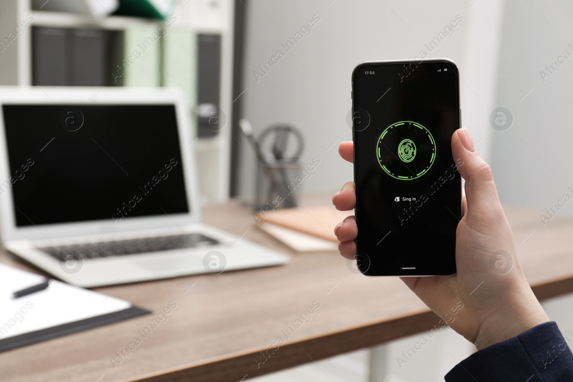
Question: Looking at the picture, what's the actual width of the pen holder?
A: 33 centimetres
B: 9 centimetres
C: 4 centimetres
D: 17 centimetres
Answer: B: 9 centimetres

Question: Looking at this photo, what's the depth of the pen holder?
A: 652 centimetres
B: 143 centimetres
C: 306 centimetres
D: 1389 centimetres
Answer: B: 143 centimetres

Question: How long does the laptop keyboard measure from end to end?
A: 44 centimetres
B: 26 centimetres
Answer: B: 26 centimetres

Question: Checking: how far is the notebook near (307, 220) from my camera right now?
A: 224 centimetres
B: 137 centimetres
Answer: B: 137 centimetres

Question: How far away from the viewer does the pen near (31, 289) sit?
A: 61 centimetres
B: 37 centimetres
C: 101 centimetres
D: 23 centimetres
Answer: C: 101 centimetres

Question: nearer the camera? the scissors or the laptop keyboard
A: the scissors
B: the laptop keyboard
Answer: B: the laptop keyboard

